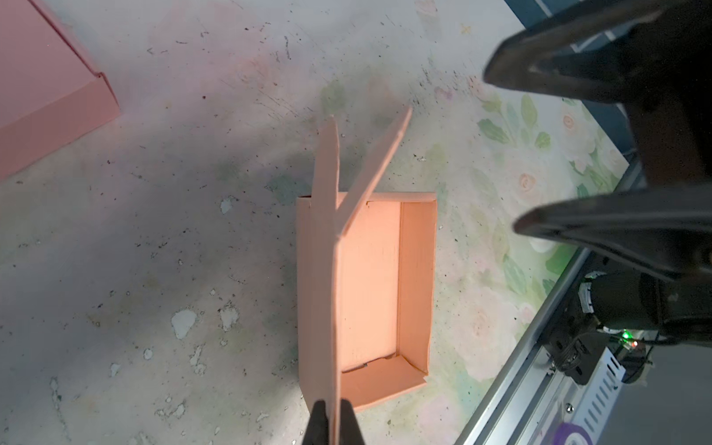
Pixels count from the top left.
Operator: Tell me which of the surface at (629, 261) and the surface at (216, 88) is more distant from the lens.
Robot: It's the surface at (216, 88).
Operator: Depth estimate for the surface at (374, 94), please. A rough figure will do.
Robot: It's roughly 372 mm from the lens.
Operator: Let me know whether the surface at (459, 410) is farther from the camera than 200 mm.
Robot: yes
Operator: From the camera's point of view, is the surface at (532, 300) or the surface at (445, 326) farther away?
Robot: That would be the surface at (532, 300).
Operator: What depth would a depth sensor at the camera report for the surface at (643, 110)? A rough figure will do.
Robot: Around 137 mm.
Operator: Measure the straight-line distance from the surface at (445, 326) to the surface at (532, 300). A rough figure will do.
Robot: That's roughly 130 mm.
